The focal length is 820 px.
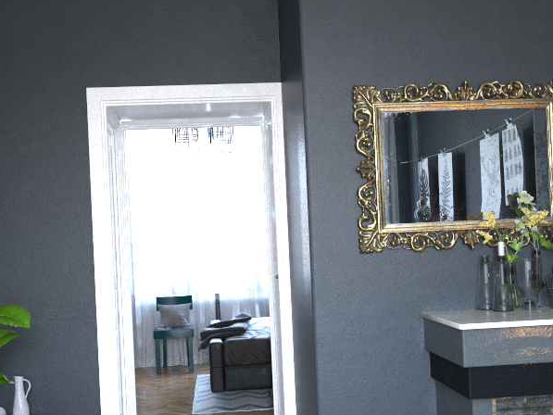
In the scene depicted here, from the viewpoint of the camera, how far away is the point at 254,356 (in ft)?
21.9

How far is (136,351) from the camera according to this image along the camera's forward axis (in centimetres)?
927

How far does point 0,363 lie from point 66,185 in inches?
43.3

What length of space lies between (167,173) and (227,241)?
103 cm

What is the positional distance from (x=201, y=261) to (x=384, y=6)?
231 inches

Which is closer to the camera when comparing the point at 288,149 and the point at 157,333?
the point at 288,149

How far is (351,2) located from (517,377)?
1.84 meters

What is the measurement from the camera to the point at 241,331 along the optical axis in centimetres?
688

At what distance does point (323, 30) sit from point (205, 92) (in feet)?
4.05

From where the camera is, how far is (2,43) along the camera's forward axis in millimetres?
4837

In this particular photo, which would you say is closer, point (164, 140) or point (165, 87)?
point (165, 87)

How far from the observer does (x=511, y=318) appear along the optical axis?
10.9 ft

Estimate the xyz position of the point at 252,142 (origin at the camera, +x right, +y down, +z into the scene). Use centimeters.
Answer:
(-27, -74, 946)

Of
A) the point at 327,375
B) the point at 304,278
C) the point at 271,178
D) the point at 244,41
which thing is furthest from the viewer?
the point at 271,178

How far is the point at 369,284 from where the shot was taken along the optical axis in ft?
12.4

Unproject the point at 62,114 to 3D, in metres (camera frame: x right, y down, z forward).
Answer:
(-1.25, -0.54, 4.84)

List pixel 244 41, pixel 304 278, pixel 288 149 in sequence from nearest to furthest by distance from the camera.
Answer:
pixel 304 278 → pixel 288 149 → pixel 244 41

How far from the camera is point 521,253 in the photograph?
12.6 feet

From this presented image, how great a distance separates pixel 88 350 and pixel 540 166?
2.72 metres

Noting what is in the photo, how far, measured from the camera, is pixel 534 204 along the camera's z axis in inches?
149

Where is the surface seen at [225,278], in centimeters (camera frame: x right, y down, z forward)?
(-58, 81, 939)

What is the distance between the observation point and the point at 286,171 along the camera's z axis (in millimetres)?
4788

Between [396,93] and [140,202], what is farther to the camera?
[140,202]
